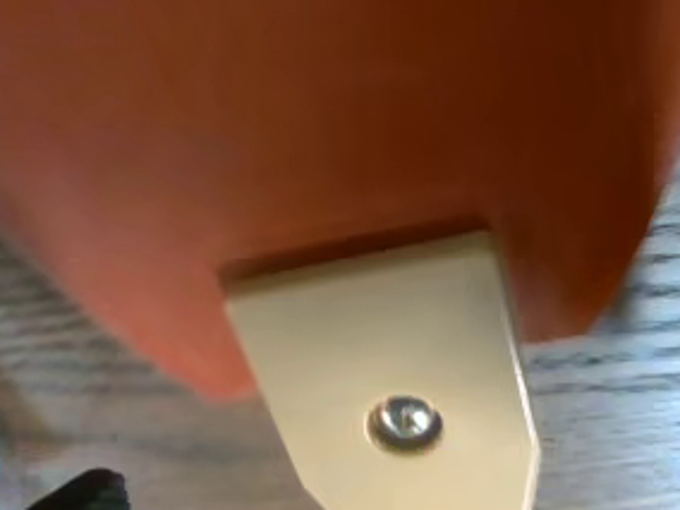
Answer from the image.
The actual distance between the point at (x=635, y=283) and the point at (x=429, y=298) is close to 3.1 cm.
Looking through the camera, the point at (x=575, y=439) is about 12.2 cm away.
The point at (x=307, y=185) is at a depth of 10.7 cm.
